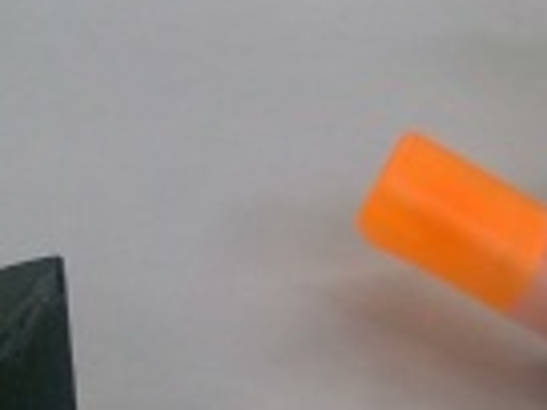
What is the true 3D distance from the spot at pixel (6,182) to the spot at pixel (90,271)? Roughly is fine.
3 centimeters.
For my depth test, please say which of the spot at pixel (223,367) and the spot at pixel (6,182) is the farther object.
The spot at pixel (6,182).
How far does the spot at pixel (90,271) lie from the point of view of this shot? Roughly is fine.
19 centimeters.
Report the point-to-point distance between the spot at pixel (2,387) and the spot at pixel (82,291). Roughly is fine.
10 centimeters.
Which sits in front relative to the camera, the spot at pixel (2,387) or the spot at pixel (82,291)?
The spot at pixel (2,387).
What distance is the spot at pixel (544,98) from the camera at? Roughly is fine.
29 centimeters.
Please tell me the depth of the spot at pixel (500,150) as seen from the camera. Roughly is fine.
26 centimeters.
I'm wondering how far the spot at pixel (223,367) is from the spot at pixel (500,150). Roughly is fine.
13 centimeters.
